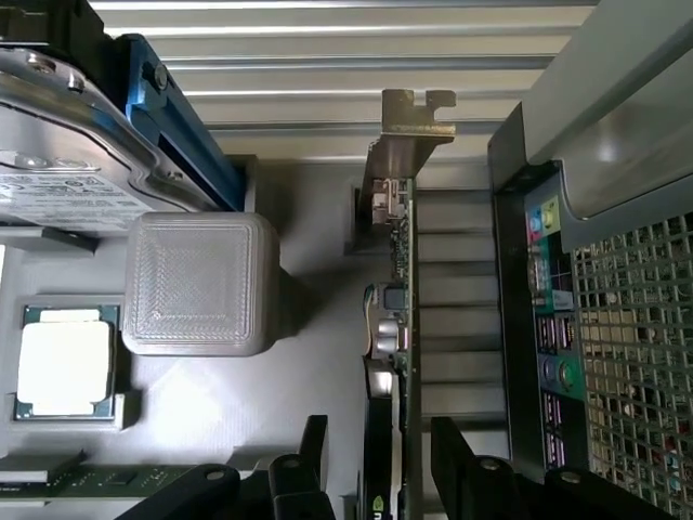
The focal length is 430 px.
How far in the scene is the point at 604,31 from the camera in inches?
4.91

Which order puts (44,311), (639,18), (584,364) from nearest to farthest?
(639,18)
(584,364)
(44,311)

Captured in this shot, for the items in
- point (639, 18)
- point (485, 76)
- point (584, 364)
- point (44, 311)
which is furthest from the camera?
point (485, 76)

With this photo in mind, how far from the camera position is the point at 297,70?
24.7 centimetres

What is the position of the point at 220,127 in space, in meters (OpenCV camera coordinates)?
(-0.071, -0.078, 0.241)

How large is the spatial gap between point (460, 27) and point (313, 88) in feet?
0.311

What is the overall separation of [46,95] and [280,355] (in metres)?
0.157

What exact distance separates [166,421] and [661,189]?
8.92 inches

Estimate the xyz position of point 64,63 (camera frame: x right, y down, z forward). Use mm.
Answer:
(-55, -40, 82)

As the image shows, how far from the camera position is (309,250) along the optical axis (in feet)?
0.744

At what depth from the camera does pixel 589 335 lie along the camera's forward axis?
16.3 cm

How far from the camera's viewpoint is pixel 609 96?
0.126 m

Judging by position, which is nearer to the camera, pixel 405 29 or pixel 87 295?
pixel 87 295

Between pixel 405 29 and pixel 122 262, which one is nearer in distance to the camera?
pixel 122 262

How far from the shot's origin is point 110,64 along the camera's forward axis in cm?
9.5

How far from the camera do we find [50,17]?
0.079 m

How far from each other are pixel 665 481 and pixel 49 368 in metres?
0.249

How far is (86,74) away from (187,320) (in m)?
0.055

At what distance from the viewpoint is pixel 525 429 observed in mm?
203

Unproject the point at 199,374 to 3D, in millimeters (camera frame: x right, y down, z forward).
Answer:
(-74, 56, 216)

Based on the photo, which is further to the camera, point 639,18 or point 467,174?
point 467,174

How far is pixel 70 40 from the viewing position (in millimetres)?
82
